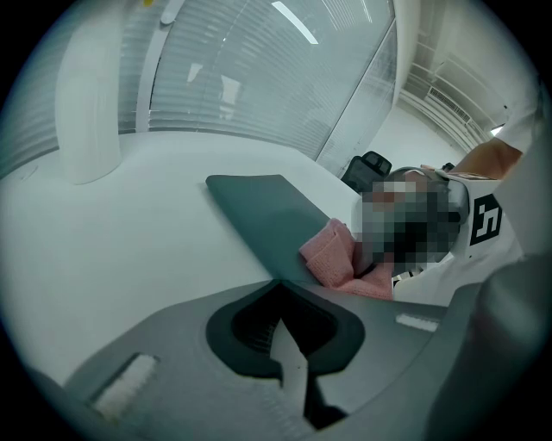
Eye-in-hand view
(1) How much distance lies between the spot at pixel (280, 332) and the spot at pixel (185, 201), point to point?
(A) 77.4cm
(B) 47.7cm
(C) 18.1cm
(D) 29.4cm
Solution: (C) 18.1cm
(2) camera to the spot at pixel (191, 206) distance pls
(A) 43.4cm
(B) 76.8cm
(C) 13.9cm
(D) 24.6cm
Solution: (C) 13.9cm
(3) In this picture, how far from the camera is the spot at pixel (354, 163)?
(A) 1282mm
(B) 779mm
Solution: (A) 1282mm
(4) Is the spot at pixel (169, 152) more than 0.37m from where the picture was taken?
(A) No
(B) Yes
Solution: (A) No
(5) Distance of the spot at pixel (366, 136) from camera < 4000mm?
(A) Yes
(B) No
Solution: (A) Yes
